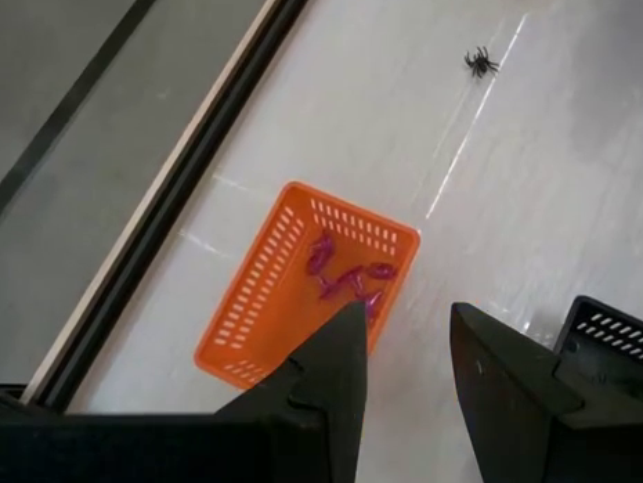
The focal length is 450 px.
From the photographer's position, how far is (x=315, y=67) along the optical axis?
448 mm

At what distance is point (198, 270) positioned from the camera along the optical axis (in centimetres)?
40.9

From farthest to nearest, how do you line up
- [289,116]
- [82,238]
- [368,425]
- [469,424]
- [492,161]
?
1. [82,238]
2. [289,116]
3. [492,161]
4. [368,425]
5. [469,424]

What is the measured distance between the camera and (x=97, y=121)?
5.145 ft

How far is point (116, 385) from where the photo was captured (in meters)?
0.393

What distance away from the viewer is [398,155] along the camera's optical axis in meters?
0.405

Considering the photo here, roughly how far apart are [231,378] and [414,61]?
33.0 cm

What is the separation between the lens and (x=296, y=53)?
0.458 meters

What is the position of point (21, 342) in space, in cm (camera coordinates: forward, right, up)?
(137.8, -86.0, -29.2)

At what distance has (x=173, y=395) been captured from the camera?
38.1cm

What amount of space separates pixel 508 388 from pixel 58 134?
5.897 ft

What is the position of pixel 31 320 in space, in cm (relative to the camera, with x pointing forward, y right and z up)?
(139.4, -84.3, -23.1)

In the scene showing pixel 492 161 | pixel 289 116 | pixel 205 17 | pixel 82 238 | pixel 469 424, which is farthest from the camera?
pixel 205 17

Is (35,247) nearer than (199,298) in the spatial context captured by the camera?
No

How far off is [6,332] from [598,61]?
5.262 ft

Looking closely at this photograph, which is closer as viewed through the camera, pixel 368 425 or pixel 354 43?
pixel 368 425

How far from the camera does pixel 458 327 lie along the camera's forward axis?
95 millimetres

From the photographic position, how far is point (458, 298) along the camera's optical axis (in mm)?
359

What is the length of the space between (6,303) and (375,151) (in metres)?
1.438

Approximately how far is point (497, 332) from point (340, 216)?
0.902ft

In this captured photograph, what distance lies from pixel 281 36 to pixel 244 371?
32.8 cm

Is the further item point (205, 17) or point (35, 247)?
point (205, 17)

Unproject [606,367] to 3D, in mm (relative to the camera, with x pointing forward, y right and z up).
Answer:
(319, 218, -96)
